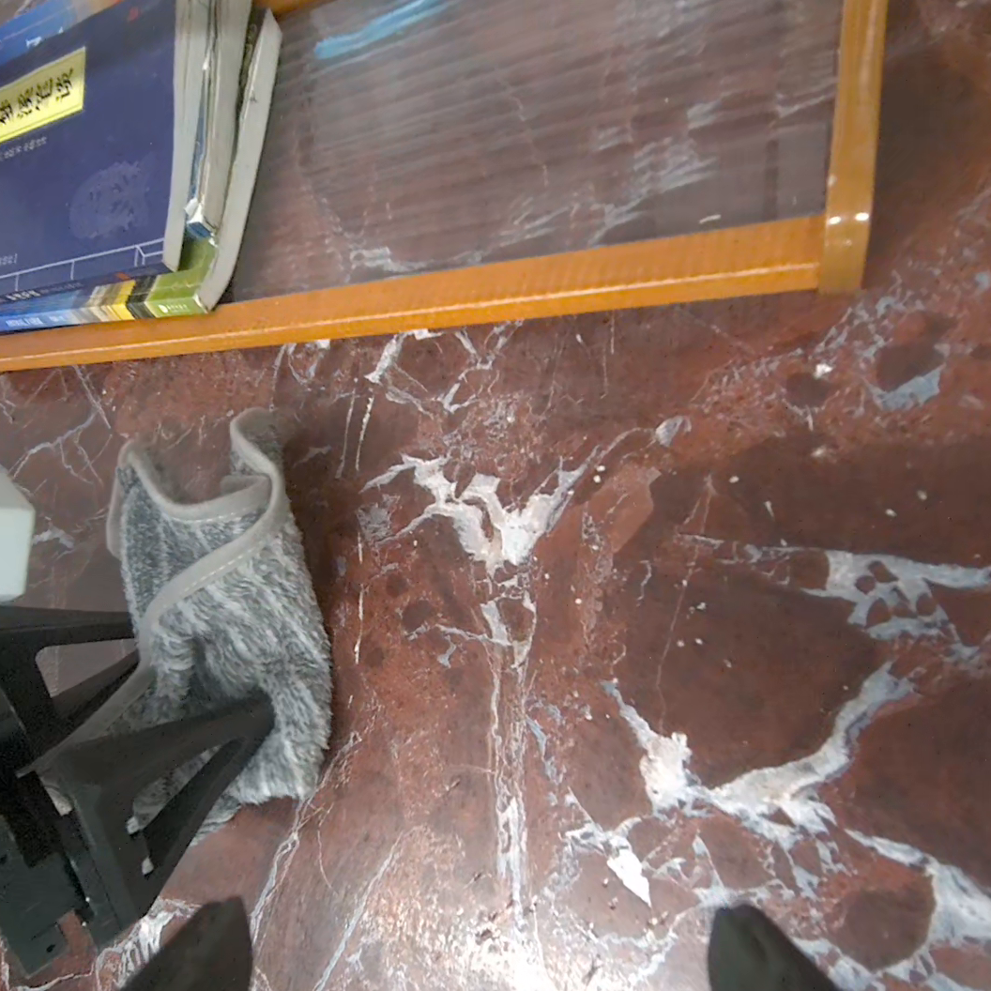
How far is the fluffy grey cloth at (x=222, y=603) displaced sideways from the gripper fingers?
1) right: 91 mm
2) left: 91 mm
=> 2
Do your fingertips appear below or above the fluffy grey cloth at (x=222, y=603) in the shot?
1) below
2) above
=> 1
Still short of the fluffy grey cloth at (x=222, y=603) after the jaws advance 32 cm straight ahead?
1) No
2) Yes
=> 1
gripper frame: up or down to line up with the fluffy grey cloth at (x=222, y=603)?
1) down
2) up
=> 1
